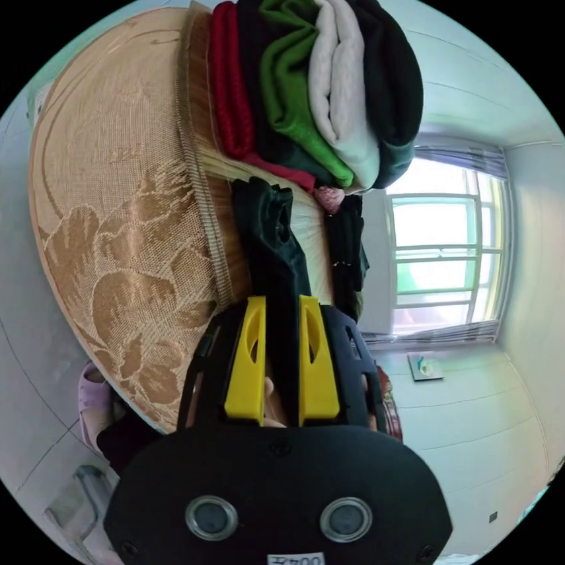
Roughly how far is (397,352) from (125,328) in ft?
11.350

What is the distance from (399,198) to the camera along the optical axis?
2220 millimetres

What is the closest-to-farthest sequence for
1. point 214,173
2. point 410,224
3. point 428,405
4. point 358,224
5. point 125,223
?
point 125,223, point 214,173, point 358,224, point 428,405, point 410,224

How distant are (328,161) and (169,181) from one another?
0.625 feet

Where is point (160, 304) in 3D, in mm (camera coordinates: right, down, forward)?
(-106, 17, 142)

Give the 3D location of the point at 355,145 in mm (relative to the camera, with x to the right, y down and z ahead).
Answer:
(74, -141, 155)

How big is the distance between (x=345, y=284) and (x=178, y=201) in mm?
895

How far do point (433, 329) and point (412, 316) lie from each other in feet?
1.589

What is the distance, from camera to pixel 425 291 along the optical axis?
2.449m

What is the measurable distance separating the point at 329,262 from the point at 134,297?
0.796 meters

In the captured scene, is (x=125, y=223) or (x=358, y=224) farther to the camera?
(x=358, y=224)

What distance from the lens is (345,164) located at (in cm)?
23.2

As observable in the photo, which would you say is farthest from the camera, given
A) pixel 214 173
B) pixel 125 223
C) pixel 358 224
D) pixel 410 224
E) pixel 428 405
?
pixel 410 224

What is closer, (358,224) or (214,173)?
(214,173)

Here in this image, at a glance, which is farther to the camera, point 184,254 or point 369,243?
point 369,243

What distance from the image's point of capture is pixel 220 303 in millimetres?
169

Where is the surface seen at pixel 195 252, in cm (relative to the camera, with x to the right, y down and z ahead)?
(-7.5, -2.8, 15.2)

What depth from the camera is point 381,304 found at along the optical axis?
2.635 m

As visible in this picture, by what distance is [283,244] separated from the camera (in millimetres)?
237

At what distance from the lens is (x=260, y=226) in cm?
18.6

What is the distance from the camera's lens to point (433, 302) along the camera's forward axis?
8.023 feet

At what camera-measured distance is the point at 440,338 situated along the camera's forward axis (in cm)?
239.5

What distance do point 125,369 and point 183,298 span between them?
0.376ft
